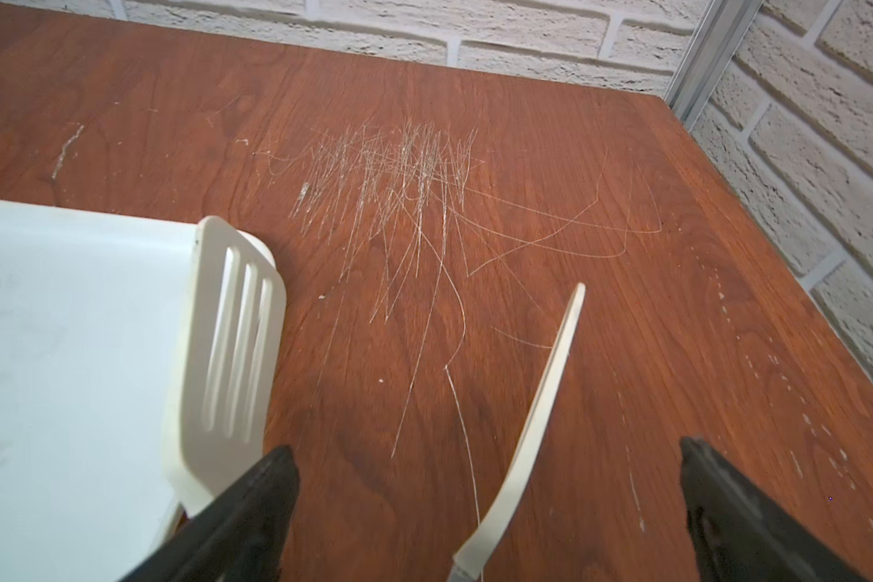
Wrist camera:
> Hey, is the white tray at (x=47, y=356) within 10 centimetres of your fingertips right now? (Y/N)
N
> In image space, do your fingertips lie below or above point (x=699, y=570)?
above
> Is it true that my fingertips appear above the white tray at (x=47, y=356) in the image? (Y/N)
N
